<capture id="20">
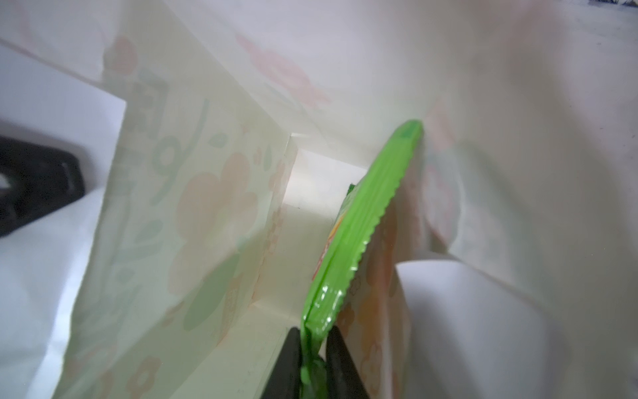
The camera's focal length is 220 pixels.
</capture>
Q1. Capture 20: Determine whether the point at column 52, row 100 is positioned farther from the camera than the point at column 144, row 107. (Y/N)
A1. N

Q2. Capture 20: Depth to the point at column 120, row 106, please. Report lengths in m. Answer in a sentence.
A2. The range from the camera to the point at column 120, row 106 is 0.080 m.

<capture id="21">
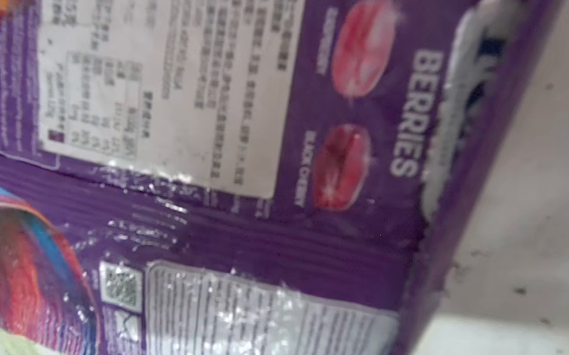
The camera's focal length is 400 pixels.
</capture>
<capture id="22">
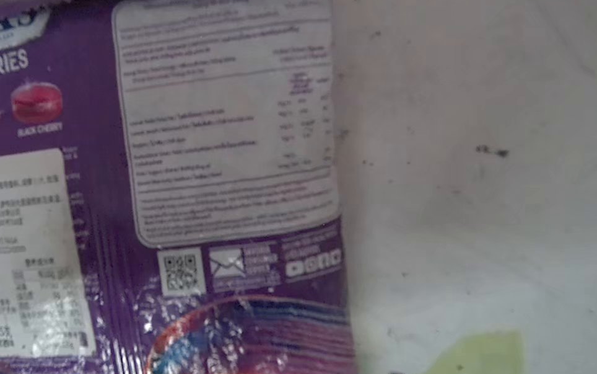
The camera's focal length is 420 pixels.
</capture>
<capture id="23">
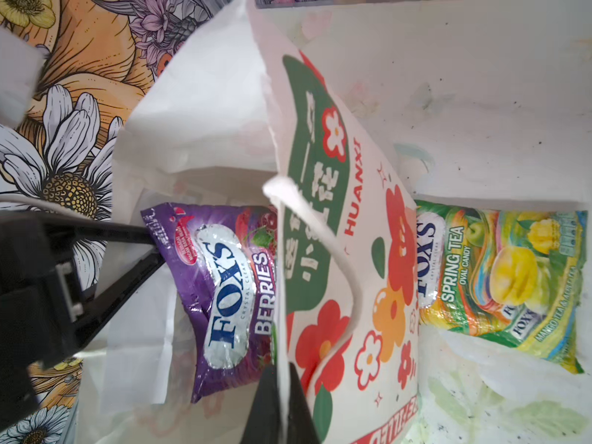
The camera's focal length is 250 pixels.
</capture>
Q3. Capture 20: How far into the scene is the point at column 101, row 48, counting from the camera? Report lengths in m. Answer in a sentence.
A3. The camera is separated from the point at column 101, row 48 by 0.073 m.

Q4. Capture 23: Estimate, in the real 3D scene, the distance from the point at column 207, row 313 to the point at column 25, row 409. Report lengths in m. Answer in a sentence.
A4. The distance separating the point at column 207, row 313 and the point at column 25, row 409 is roughly 0.083 m.

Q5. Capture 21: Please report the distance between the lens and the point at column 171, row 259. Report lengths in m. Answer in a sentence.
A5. The depth at the point at column 171, row 259 is 0.087 m.

